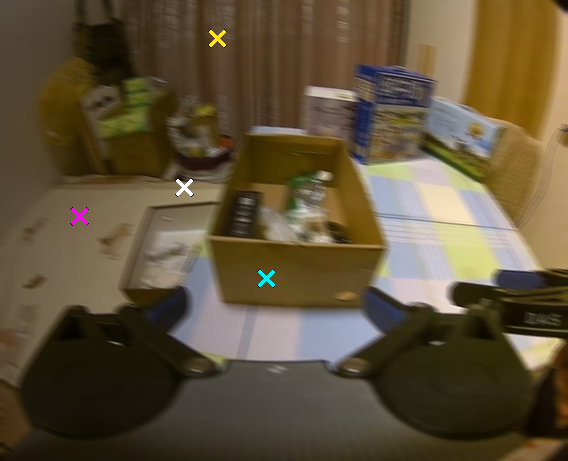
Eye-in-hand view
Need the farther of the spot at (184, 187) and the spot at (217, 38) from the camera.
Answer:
spot at (217, 38)
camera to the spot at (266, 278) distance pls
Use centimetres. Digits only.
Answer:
33.2
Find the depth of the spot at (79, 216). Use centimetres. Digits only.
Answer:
95.3
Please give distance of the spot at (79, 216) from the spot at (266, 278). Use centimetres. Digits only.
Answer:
108.6
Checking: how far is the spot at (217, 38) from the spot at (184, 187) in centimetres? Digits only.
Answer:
106.2
